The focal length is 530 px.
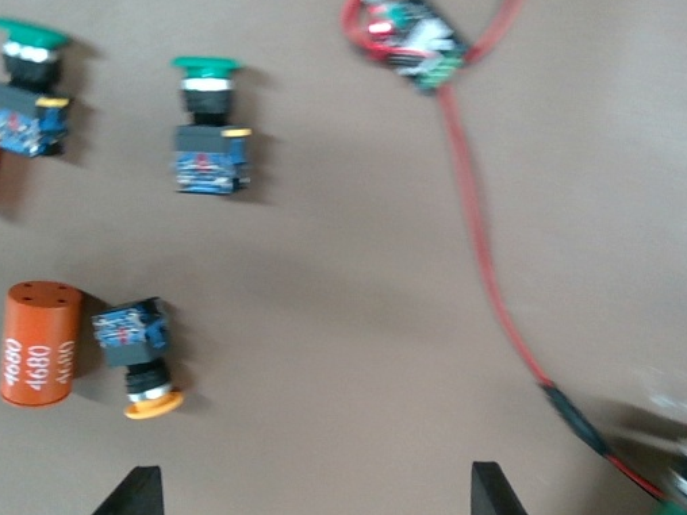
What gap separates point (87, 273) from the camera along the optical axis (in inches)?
14.93

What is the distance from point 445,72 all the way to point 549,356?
0.588 ft

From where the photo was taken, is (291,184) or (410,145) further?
(291,184)

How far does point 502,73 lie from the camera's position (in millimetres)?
291

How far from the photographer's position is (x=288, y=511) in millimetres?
384

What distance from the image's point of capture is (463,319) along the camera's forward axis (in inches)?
12.78

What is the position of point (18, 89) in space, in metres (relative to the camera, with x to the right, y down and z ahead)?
(-0.200, -0.103, 0.327)

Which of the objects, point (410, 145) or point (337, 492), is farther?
point (337, 492)

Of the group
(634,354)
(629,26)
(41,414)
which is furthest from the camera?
(41,414)

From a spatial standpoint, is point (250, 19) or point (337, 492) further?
point (337, 492)

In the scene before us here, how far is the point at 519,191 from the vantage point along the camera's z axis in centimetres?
30.2

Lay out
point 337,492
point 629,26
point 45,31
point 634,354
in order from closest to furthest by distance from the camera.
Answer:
1. point 629,26
2. point 634,354
3. point 45,31
4. point 337,492

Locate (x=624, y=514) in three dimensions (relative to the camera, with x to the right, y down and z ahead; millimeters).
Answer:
(183, 167, 328)

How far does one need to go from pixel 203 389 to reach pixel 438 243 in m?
0.200

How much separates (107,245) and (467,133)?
25.4 cm

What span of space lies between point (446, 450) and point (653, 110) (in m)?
0.240

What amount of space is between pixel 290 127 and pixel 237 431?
0.219m

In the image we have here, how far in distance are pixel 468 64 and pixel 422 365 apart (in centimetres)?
18.4

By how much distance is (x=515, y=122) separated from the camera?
0.966ft

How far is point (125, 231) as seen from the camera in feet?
1.196

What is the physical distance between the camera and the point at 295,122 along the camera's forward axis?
322 mm

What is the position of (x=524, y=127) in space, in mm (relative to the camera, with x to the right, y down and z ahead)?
(101, -73, 294)

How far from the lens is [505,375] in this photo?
32.6 centimetres
